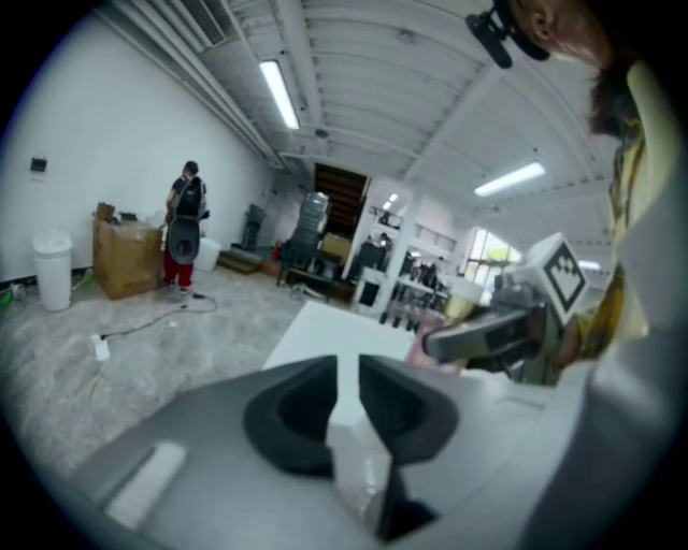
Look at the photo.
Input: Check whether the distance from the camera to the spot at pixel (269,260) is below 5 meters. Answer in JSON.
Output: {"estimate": true}
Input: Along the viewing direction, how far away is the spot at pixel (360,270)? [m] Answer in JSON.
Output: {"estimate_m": 3.28}
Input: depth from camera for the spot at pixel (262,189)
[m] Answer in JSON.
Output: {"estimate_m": 3.63}
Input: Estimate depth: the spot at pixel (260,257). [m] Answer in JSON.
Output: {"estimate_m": 3.27}
